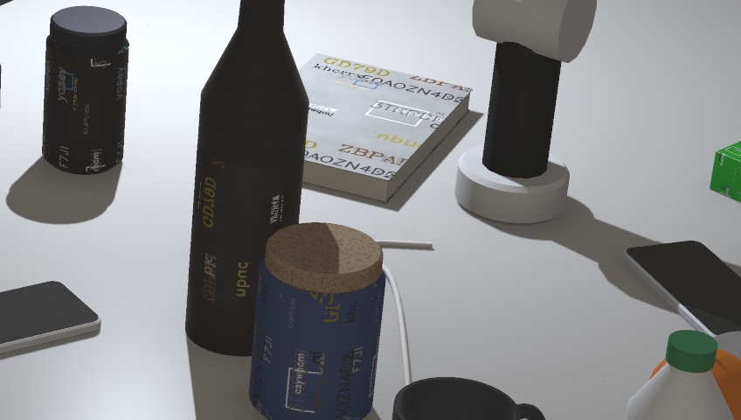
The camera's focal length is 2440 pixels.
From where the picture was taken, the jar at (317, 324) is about 163 centimetres away.
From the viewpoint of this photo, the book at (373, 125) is 209 centimetres away.
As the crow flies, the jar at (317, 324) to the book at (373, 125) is 49 centimetres.
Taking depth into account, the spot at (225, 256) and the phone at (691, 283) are 40 centimetres apart.
